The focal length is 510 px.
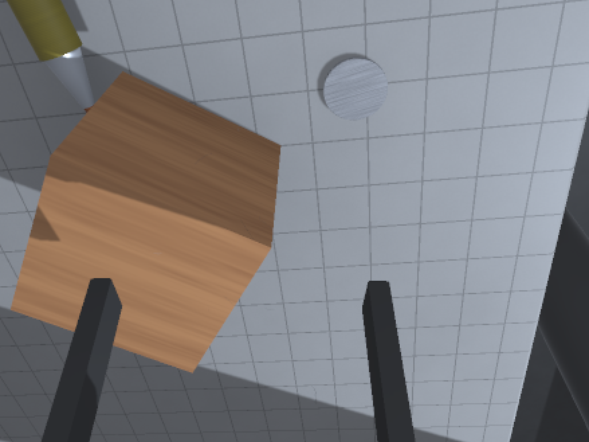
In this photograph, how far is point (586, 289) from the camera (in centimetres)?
50.7

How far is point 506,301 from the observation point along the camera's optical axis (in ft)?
0.78

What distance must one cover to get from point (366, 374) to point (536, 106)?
15.5 centimetres

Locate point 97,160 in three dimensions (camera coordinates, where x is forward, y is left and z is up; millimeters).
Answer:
(135, 53, 16)

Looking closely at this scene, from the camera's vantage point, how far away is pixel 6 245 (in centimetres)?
22.5

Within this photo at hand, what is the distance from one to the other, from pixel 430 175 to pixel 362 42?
0.192 feet

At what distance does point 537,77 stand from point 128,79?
14.0cm

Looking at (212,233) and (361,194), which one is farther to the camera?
(361,194)

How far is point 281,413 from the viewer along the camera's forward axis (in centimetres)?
29.2

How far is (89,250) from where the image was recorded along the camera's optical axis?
0.14 metres

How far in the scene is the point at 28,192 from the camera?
0.685 ft

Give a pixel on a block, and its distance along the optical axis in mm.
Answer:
(152,221), 139 mm

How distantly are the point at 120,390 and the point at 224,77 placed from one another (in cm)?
19.3

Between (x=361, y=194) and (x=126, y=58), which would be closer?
(x=126, y=58)

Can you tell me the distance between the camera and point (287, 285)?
0.772ft

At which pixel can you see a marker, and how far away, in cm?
(48,31), 15.7 cm

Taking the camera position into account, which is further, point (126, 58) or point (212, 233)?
point (126, 58)

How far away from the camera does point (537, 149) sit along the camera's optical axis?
193mm

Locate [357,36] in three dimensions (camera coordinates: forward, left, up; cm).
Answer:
(17.1, -2.1, 6.1)

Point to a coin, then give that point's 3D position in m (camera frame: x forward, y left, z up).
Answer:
(354, 87), at (0.179, -0.021, 0.046)
